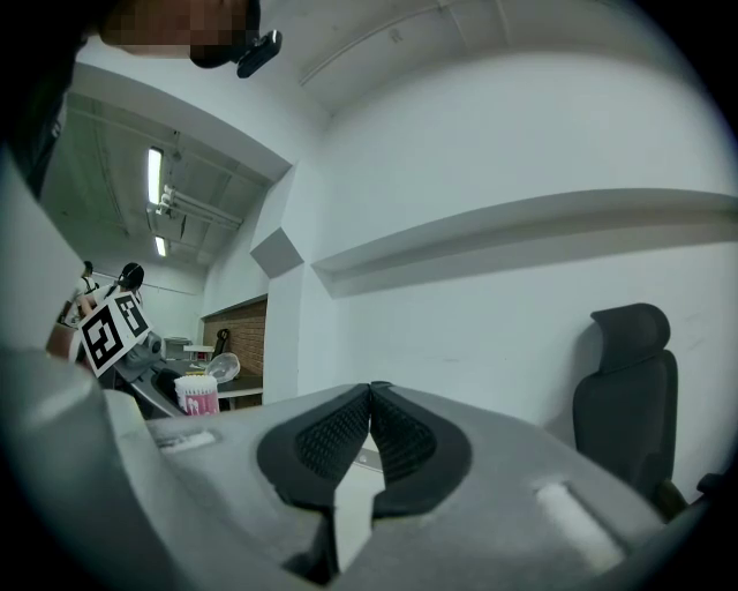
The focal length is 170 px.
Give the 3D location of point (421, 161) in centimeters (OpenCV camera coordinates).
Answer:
(20.7, -54.3, 58.9)

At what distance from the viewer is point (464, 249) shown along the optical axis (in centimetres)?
60.1

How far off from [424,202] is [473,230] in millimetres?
204

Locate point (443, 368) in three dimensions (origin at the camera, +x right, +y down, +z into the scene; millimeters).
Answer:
(259, 262, 565)

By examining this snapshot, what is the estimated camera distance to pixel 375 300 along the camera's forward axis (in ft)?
2.56

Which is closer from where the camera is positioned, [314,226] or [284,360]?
[284,360]

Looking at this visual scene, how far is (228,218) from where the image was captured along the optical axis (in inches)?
91.48

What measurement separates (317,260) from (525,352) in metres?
0.91

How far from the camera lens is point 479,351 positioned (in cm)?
51.1

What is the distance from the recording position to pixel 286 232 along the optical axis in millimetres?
760

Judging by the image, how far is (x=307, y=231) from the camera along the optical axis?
2.825 ft

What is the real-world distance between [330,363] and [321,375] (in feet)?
0.27

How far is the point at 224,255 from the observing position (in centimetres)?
280.4

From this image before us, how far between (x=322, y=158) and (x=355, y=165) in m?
0.49

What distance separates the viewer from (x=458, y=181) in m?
0.49

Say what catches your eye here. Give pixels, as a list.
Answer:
- clear lid (224, 367)
- container (196, 396)

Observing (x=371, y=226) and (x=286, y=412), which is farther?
(x=371, y=226)

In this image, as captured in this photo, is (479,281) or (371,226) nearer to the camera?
(479,281)
